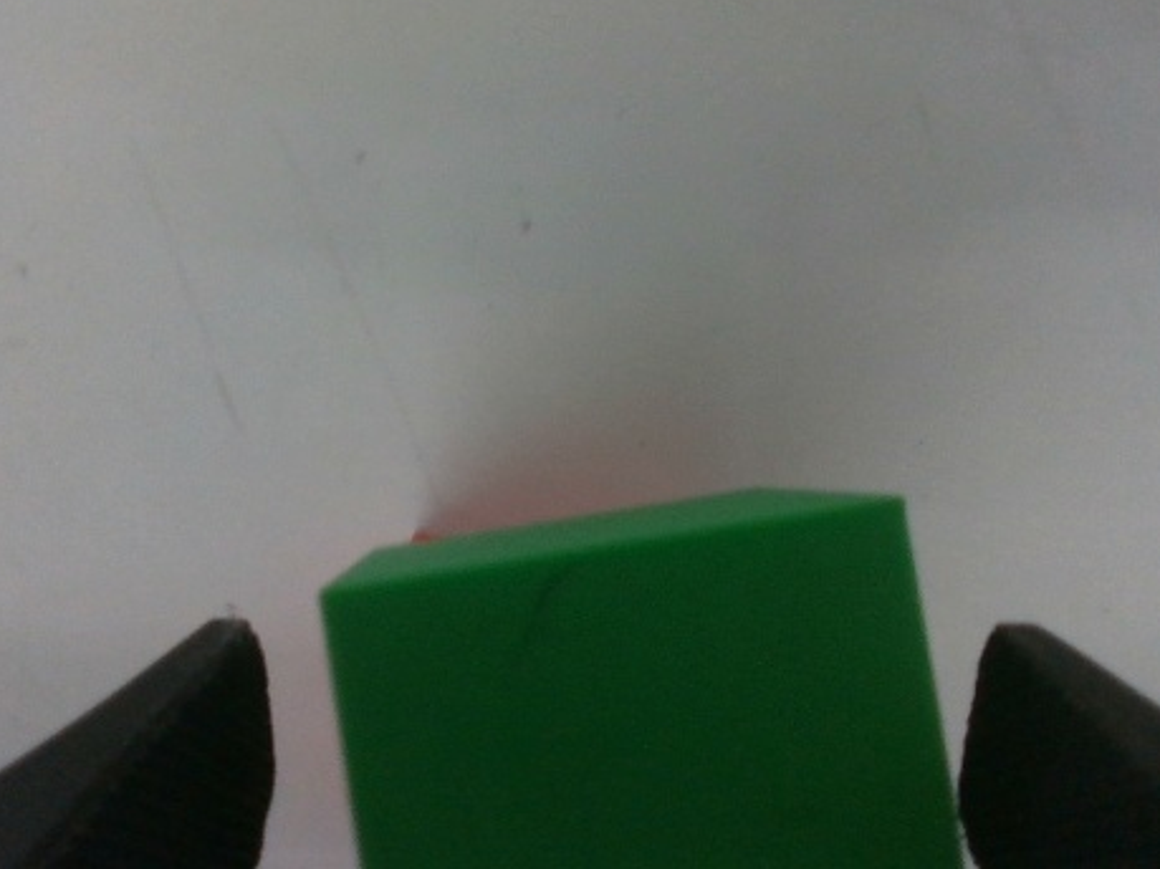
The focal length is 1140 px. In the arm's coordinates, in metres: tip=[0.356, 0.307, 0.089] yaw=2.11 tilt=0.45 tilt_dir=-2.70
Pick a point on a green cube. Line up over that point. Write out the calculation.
Green cube: at (628, 695)
Going straight down, the gripper lands at: (615, 716)
Error right in the picture ≈ 0.000 m
Error up in the picture ≈ 0.004 m
Picture right, in the arm's axes = (cos(yaw), sin(yaw)) = (cos(2.11), sin(2.11)) = (-0.513, 0.858)
Picture up, in the arm's axes = (-sin(yaw), cos(yaw)) = (-0.858, -0.513)
Move = error right × picture right + error up × picture up = 0.000 × (-0.513, 0.858) + 0.004 × (-0.858, -0.513) = (-0.003, -0.002) m
Target = tip + move = (0.356, 0.307) + (-0.003, -0.002) = (0.353, 0.305) m
Distance to move = √((-0.003)² + (-0.002)²) = 0.004 m
Already lined up (within 0.02 m)? 0.004 < 0.02, so yes
